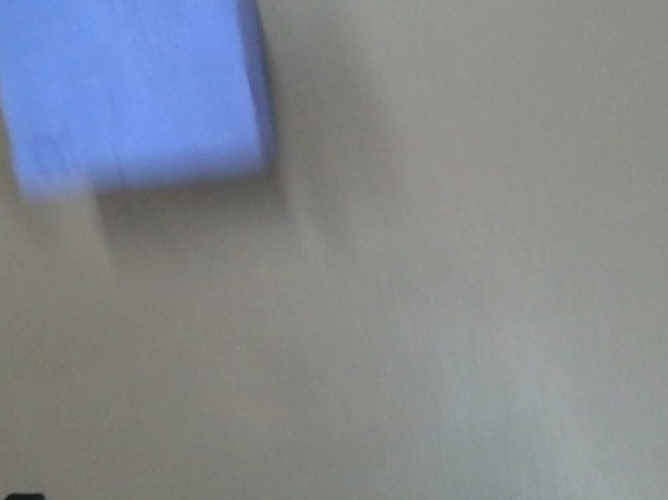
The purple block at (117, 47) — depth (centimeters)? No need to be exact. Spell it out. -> eighteen centimetres
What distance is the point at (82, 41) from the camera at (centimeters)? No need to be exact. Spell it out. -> eighteen centimetres
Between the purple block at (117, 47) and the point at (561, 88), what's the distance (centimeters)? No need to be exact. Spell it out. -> fourteen centimetres
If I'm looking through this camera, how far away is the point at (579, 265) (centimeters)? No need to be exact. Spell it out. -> twenty-five centimetres
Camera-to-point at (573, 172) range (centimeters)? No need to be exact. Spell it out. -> twenty-five centimetres
